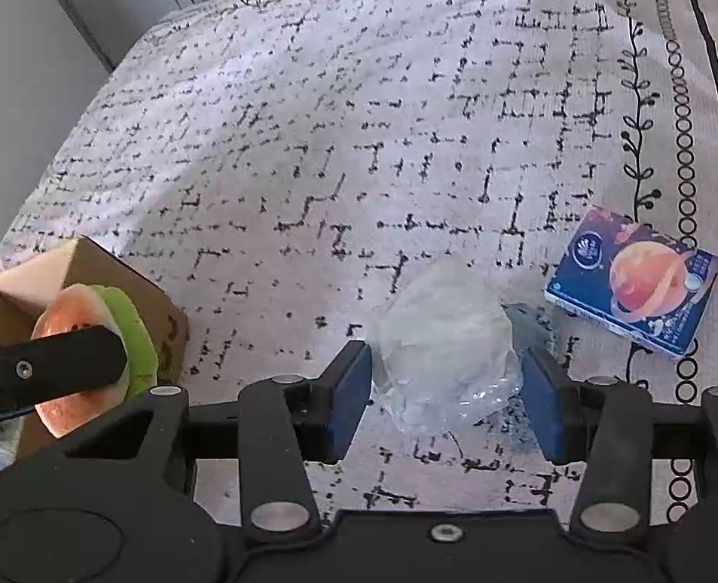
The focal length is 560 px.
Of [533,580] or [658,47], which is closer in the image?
[533,580]

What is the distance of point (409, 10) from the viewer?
464 millimetres

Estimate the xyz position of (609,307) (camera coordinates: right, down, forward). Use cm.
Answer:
(10.8, 0.9, 23.0)

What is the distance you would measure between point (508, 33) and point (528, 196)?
164 mm

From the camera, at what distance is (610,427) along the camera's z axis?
0.253 ft

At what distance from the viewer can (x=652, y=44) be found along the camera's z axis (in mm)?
322

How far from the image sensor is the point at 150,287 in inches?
12.88

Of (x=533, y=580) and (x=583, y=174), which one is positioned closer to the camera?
(x=533, y=580)

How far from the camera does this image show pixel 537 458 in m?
0.23

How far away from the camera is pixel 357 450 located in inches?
10.42

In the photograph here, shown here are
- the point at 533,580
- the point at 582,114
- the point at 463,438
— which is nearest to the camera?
the point at 533,580

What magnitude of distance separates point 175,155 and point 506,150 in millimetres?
330

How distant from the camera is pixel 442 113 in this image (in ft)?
1.17

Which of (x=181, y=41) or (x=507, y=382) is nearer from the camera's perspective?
(x=507, y=382)

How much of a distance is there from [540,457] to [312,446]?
0.16 m

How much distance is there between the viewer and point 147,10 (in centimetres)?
141.3

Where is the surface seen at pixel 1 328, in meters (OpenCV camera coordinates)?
(-0.274, 0.036, 0.367)

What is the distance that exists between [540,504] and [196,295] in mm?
255

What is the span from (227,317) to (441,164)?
163 mm

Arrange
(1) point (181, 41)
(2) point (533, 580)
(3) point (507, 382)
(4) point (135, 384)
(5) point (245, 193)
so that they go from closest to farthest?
1. (2) point (533, 580)
2. (3) point (507, 382)
3. (4) point (135, 384)
4. (5) point (245, 193)
5. (1) point (181, 41)

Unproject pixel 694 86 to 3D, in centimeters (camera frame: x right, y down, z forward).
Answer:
(20.8, -12.5, 29.1)

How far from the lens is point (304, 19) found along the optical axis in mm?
550

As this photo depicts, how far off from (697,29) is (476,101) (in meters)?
0.17
